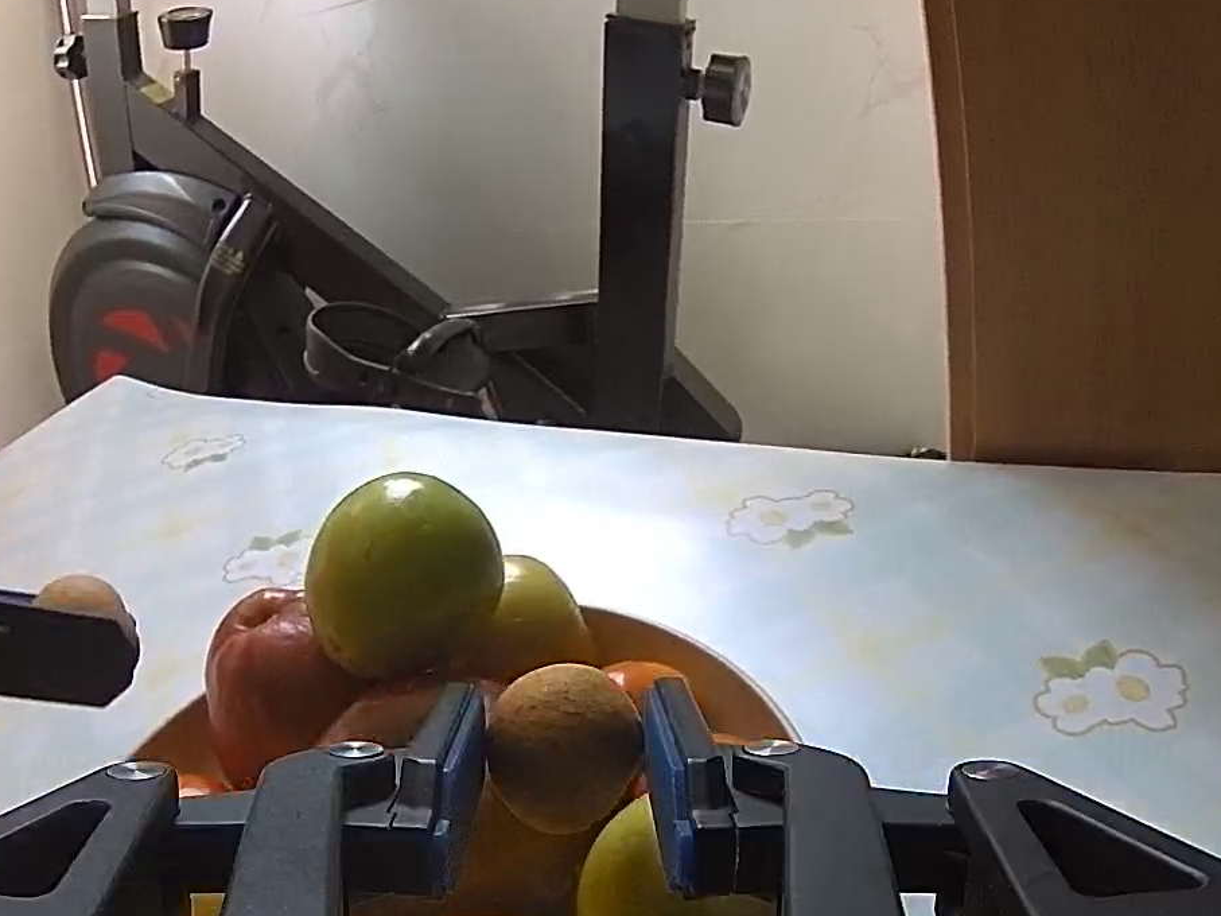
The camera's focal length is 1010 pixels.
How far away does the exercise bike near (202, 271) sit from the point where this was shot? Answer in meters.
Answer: ~0.953 m
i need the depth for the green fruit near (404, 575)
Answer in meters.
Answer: ~0.217 m
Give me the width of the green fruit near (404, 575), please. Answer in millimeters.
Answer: ~48 mm
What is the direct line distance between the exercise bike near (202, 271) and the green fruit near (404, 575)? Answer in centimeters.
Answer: ~83.7 cm
